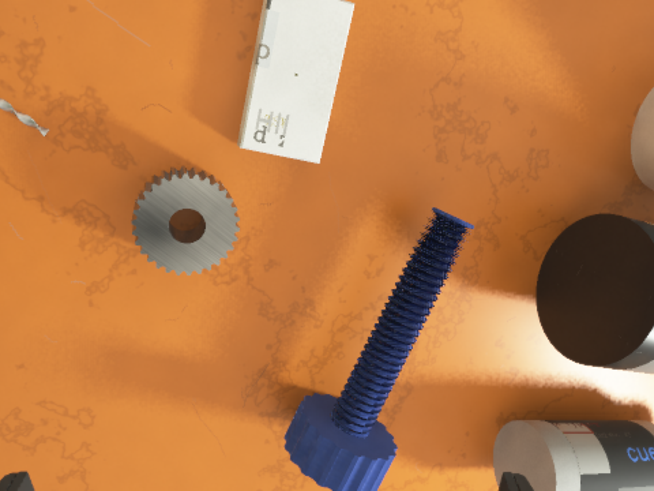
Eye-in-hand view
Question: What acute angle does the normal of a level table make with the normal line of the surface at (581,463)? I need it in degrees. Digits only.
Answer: 44

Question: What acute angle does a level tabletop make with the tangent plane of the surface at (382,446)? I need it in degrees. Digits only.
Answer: 90

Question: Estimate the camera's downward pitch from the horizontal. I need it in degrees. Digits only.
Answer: 66

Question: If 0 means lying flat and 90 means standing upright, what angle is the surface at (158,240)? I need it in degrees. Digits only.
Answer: 0

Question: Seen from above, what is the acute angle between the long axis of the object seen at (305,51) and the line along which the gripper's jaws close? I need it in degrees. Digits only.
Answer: 78

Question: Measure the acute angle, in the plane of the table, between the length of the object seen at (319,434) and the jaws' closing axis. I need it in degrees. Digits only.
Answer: 65

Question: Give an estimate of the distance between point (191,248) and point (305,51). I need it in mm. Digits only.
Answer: 86

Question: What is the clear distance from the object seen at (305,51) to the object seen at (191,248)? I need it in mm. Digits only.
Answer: 15

